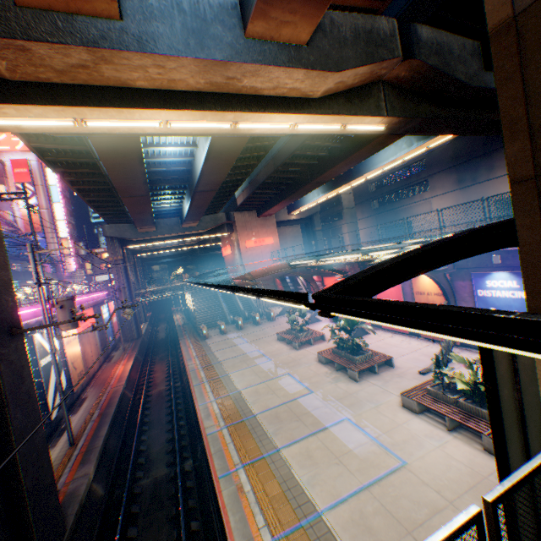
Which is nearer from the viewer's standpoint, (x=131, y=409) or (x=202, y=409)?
(x=202, y=409)

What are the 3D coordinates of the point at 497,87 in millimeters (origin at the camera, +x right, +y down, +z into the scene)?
(2291, -1847, 2730)

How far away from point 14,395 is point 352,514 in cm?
962

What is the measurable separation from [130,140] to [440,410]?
57.0 feet

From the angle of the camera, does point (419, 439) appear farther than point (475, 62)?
No

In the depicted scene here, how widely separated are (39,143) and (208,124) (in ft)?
37.1

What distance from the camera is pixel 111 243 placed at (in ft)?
114

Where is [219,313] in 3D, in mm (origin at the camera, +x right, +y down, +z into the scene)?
(-6948, 5800, 36750)

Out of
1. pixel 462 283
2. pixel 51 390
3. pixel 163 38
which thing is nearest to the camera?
pixel 163 38

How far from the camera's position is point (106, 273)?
250ft

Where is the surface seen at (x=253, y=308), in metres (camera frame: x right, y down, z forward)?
(-2.43, 5.40, 38.00)

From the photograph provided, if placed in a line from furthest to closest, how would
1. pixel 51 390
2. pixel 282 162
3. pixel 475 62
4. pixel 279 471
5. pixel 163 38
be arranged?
pixel 282 162
pixel 51 390
pixel 475 62
pixel 279 471
pixel 163 38

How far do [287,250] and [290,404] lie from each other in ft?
114

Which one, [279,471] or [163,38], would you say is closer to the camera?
[163,38]

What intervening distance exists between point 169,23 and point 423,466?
48.7 ft

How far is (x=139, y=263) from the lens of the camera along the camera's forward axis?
2702 inches

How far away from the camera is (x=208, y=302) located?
38312mm

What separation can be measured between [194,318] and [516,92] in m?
33.3

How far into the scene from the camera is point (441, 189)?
36312mm

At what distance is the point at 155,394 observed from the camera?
2045 centimetres

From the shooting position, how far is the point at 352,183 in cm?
2953

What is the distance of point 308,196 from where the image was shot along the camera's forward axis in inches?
1468

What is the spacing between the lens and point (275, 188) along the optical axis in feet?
105
